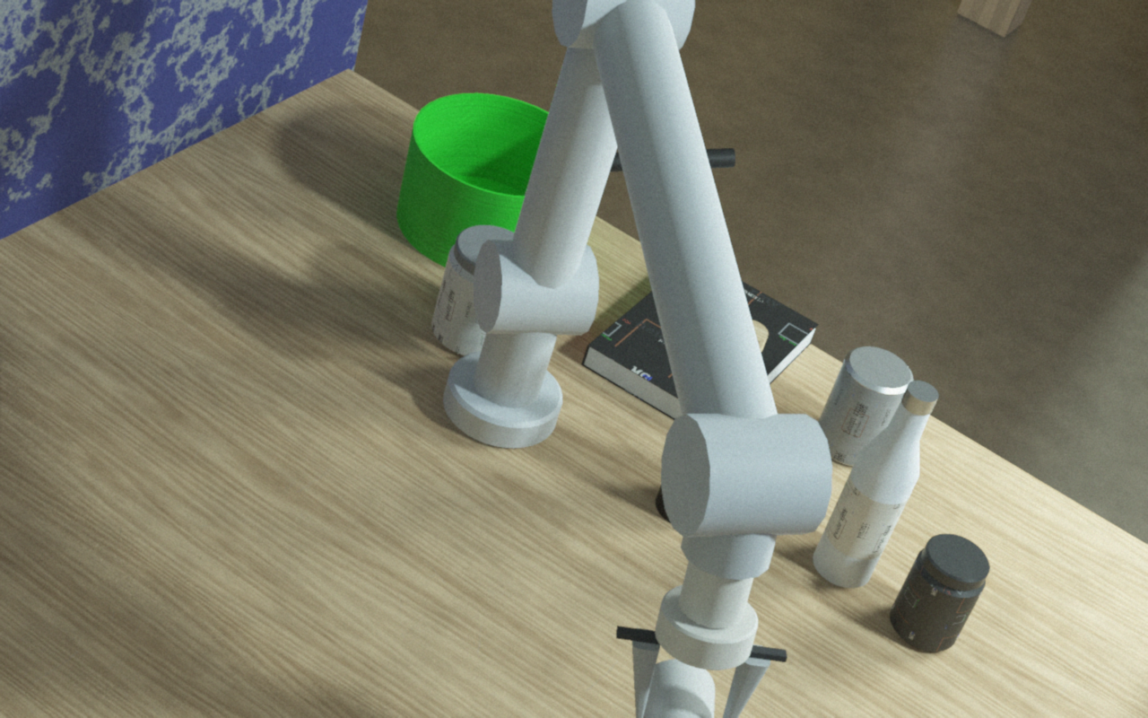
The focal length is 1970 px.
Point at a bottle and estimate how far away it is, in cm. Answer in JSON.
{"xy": [875, 494], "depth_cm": 184.6}
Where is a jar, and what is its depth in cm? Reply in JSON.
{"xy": [940, 592], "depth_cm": 182.7}
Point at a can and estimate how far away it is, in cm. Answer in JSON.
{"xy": [862, 400], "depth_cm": 201.2}
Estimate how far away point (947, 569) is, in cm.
182.2
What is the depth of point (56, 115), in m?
1.985
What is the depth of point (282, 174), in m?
2.224
